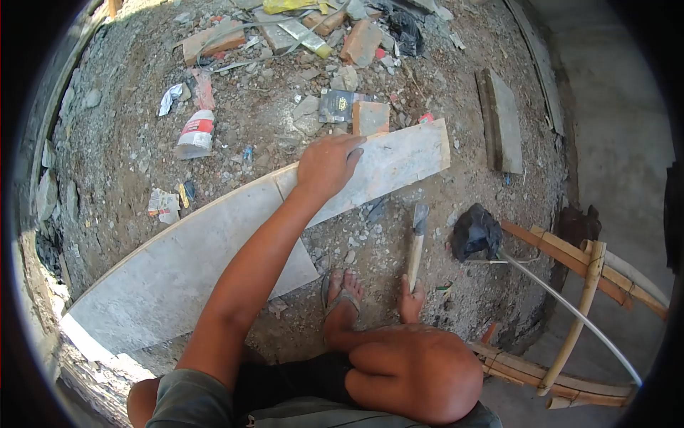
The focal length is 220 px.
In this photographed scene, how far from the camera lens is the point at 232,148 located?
0.428 m

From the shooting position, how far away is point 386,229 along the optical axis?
57.4 cm

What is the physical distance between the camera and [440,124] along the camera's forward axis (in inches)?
17.77

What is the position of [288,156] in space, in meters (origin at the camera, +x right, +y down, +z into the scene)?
(-0.134, -0.139, 0.470)

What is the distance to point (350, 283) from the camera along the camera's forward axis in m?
0.543

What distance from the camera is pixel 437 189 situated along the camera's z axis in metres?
0.601

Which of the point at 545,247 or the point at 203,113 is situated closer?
the point at 203,113

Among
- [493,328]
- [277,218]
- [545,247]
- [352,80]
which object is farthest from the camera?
[493,328]

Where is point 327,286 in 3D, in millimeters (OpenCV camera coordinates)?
(-53, 175, 542)

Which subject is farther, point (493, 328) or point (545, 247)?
point (493, 328)

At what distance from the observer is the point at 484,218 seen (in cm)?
59.1

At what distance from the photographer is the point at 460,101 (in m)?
0.605

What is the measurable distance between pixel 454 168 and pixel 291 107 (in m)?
0.502

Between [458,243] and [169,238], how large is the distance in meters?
0.721

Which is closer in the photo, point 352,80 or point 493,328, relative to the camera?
point 352,80

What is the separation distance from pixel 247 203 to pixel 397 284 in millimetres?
460

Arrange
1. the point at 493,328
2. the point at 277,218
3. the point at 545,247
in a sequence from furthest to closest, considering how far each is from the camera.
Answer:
the point at 493,328, the point at 545,247, the point at 277,218

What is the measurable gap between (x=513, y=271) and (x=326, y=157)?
1078 mm

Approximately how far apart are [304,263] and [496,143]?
0.759m

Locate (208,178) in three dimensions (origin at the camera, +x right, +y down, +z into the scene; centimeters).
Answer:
(-31.7, -8.9, 42.2)

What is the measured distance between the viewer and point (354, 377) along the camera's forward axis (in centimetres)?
26.5

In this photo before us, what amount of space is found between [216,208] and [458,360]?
43.6 centimetres

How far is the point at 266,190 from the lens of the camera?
374 millimetres
